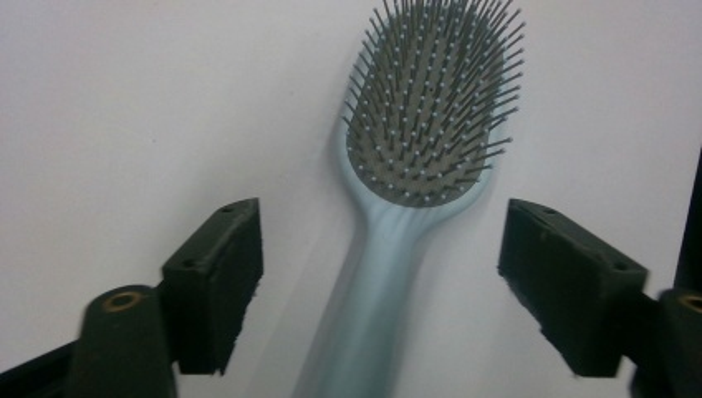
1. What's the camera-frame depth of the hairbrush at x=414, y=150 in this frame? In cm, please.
15.7
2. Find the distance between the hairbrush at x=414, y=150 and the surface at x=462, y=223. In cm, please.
4.4
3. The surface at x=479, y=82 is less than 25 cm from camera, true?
yes
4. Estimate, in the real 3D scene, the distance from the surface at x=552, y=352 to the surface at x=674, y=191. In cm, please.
10.1
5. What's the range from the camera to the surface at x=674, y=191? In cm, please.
17.3
